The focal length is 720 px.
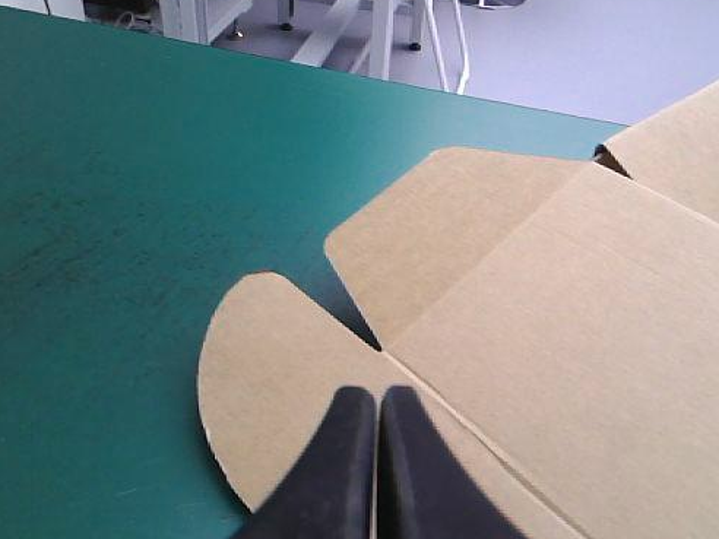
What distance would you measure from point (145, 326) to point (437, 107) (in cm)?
39.7

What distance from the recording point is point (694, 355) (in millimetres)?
351

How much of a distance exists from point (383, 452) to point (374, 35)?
181.5 cm

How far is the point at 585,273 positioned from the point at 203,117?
0.404 metres

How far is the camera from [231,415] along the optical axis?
372 mm

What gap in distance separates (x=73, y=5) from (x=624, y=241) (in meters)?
1.989

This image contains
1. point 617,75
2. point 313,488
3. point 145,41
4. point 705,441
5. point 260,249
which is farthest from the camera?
point 617,75

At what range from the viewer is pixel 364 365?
0.379m

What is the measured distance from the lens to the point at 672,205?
407 millimetres

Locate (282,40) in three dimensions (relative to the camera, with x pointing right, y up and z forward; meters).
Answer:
(-0.248, 0.743, 2.325)

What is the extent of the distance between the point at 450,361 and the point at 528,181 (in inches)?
5.38

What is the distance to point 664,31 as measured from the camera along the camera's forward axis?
2.546 metres

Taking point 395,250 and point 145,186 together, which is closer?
point 395,250

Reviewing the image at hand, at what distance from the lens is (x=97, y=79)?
71.0 cm

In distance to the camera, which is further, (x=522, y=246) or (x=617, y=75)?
(x=617, y=75)

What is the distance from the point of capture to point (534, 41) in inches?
94.44

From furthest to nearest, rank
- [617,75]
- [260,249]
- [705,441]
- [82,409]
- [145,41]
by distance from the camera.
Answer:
[617,75] → [145,41] → [260,249] → [82,409] → [705,441]

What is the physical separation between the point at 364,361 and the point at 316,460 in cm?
28.8

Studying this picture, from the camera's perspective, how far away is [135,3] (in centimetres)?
225.1

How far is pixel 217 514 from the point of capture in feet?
1.126

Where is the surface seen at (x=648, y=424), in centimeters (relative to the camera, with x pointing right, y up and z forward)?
(13.3, -7.1, 33.5)

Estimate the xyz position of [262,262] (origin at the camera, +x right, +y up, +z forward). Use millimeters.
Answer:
(-67, 5, 498)

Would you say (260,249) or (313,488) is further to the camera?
(260,249)
